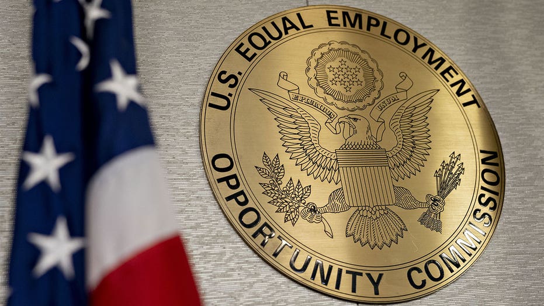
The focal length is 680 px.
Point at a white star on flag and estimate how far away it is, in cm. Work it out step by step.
Location: (56, 249)
Endpoints: (41, 275), (65, 218)
Span in the image = √((65 - 41)² + (275 - 218)²) = 62 px
Physical span ≈ 6.2 cm
Distance from the camera = focal length × physical span / span in the image = 680 × 6.2 / 62 = 68.0 cm
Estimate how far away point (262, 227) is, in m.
0.840
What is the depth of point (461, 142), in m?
0.952
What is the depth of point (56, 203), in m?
0.689
